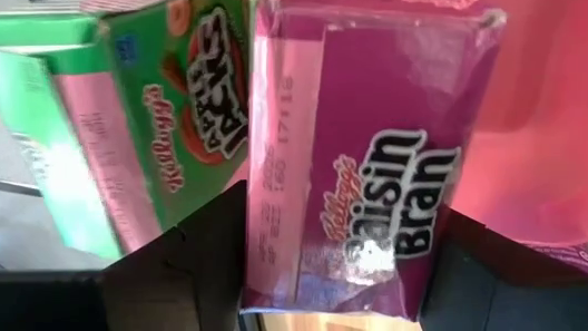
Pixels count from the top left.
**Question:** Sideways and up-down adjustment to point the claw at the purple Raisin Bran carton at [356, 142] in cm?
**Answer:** 0.3 right, then 3.1 up

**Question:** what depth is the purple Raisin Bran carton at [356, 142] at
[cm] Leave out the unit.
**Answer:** 6.8

